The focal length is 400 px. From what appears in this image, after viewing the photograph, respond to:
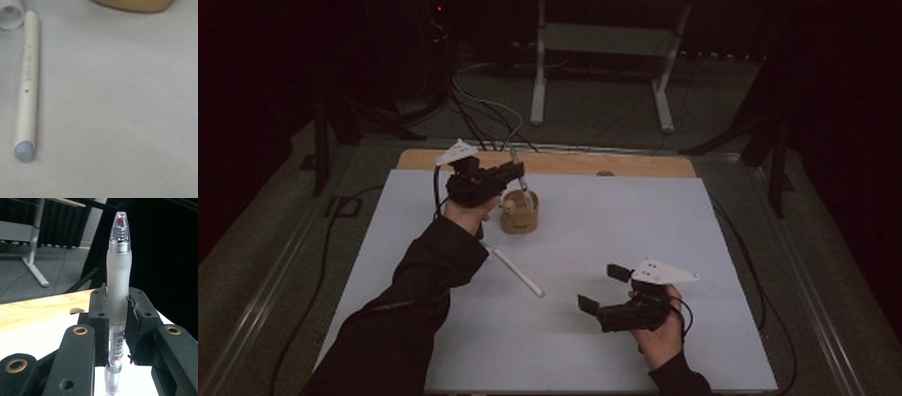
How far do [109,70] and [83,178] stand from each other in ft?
0.284

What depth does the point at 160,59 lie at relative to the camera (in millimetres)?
283

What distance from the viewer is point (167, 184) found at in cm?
21.7

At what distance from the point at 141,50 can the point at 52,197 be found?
0.127 meters

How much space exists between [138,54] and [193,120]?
0.067m

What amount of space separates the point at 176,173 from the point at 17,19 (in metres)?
0.183

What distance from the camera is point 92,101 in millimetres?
262

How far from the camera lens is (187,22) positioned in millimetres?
307

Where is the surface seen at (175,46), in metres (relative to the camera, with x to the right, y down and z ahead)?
(0.050, -0.036, 0.290)

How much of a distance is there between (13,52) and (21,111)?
75 mm

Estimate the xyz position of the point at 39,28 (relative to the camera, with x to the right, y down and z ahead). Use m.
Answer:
(-0.049, -0.058, 0.324)

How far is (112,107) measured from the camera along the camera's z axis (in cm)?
25.7

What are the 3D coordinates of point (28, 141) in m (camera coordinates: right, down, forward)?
(-0.041, 0.025, 0.231)

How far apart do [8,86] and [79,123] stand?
6.4 cm

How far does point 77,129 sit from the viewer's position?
247 millimetres

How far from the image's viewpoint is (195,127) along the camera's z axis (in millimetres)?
241

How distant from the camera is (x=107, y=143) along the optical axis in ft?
0.782

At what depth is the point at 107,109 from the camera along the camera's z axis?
25.7 cm
